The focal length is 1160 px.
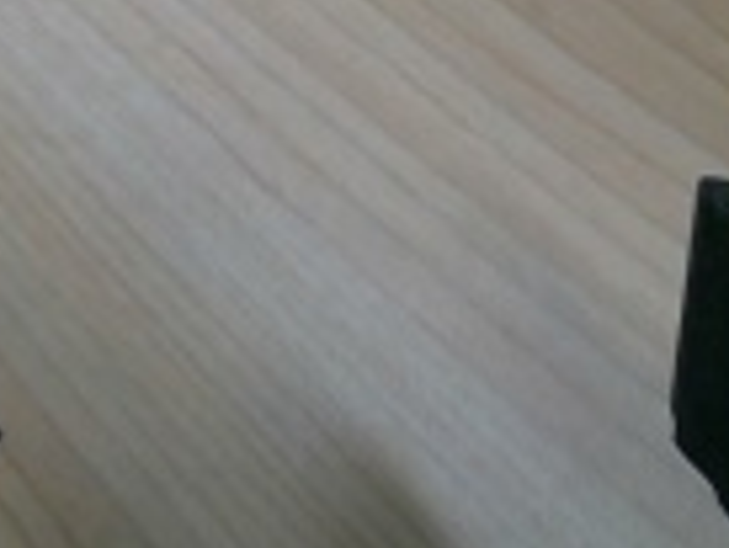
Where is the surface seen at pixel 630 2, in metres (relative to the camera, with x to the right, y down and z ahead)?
(0.037, -0.038, 0.165)

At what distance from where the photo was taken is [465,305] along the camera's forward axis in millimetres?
141

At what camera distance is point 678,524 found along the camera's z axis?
13.9cm

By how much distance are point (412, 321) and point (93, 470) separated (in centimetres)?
4.1

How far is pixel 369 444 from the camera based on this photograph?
0.431 feet

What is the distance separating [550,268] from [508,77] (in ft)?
0.089

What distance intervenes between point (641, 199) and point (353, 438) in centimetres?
5.1

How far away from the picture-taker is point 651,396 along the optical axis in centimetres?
14.4

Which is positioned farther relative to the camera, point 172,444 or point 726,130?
point 726,130

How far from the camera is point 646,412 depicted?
143 millimetres

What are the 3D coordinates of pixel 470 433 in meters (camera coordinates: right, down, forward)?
(0.012, 0.018, 0.136)

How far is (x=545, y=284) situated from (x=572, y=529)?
2.9 centimetres

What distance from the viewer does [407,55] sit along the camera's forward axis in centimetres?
15.1

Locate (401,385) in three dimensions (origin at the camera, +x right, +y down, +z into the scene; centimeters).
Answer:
(0.4, 1.3, 13.5)

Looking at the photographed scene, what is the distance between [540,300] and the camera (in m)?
0.144

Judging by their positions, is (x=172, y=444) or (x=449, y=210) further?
(x=449, y=210)

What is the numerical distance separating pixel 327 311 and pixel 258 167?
19 mm

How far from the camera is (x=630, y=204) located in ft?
0.502

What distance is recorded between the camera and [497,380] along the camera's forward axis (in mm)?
139

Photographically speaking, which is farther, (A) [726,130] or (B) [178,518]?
(A) [726,130]

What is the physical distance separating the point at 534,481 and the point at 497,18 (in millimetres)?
62
